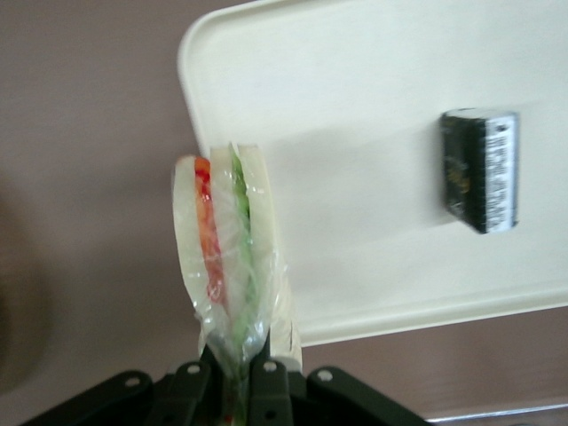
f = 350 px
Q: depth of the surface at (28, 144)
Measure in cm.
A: Approx. 26.2 centimeters
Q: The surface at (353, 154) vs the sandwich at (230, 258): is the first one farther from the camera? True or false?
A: True
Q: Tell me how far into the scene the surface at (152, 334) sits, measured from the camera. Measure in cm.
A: Approx. 31.9 centimeters
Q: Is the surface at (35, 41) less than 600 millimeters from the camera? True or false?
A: True
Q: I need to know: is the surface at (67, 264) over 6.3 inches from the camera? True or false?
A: True
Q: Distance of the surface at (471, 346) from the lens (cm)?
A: Approx. 31.5 centimeters
